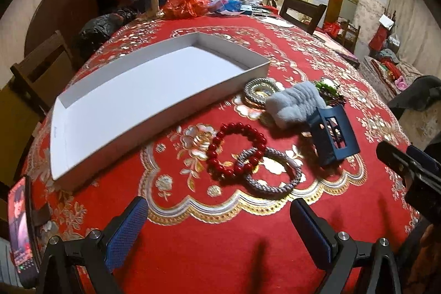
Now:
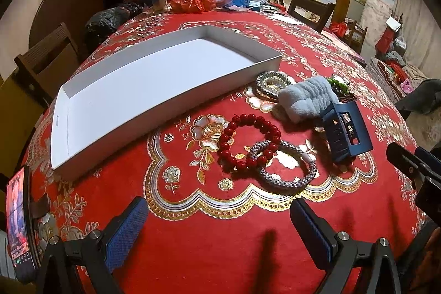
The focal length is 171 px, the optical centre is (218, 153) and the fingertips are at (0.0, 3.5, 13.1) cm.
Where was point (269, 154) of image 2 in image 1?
[255, 161]
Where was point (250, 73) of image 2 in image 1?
[239, 81]
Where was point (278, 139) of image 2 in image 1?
[264, 147]
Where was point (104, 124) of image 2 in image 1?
[101, 135]
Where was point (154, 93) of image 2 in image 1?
[147, 104]
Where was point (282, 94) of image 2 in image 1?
[269, 101]
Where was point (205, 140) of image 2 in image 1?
[195, 149]
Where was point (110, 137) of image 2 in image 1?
[107, 149]
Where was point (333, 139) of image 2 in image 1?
[319, 144]
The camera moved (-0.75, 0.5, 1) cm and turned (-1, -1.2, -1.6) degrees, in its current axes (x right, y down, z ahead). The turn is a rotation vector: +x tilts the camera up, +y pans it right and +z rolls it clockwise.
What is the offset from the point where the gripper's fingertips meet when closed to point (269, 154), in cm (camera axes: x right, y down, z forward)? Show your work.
Match in image 1: (255, 161)
Lens distortion: too large to triangulate
Depth by eye ~ 14.7 cm
Right of the camera = (x - centre x) * depth / focal length = (269 - 218) * 14.7 / 171 = 4.4 cm
Down from the camera = (y - centre y) * depth / focal length = (154 - 153) * 14.7 / 171 = 0.1 cm
Offset = (right, down, depth) - fingertips = (4.4, 0.1, 14.7) - (0.0, 3.5, 13.1) = (4.4, -3.4, 1.6) cm
Would closing now pinch that exact spot? no
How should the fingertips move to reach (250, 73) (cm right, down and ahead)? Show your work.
Match in image 1: (239, 81)
Lens distortion: small
With the camera's turn undone = (239, 81) rotated by (1, 1.2, 1.6) degrees = (245, 78)
Shift in x = 245 - 250 = -5 px, too small to triangulate
Depth by eye ~ 21.0 cm
Right of the camera ~ 4.3 cm
Down from the camera ~ -10.8 cm
Offset = (right, down, depth) - fingertips = (4.3, -10.8, 21.0) - (0.0, 3.5, 13.1) = (4.3, -14.3, 7.9) cm
Would closing now pinch that exact spot? no
